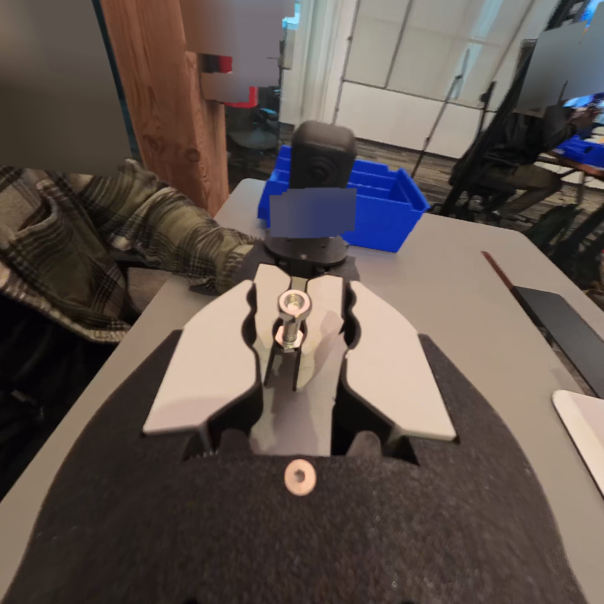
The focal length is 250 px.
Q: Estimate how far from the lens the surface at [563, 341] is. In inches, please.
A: 15.7 in or so.
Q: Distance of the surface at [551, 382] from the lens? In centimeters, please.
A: Maybe 33.9 cm.
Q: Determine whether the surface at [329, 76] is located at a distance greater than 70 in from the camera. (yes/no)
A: Yes.
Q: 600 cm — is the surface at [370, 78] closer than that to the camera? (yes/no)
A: Yes.
